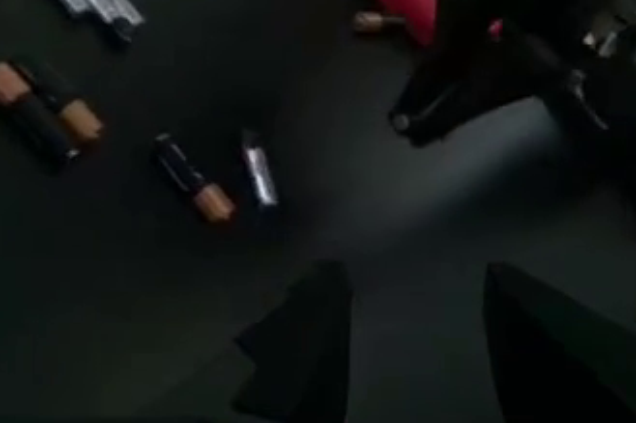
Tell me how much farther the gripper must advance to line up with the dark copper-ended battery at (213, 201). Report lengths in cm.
18.4 cm

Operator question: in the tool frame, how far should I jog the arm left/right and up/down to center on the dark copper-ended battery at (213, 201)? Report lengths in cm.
left: 7.8 cm / down: 5.7 cm

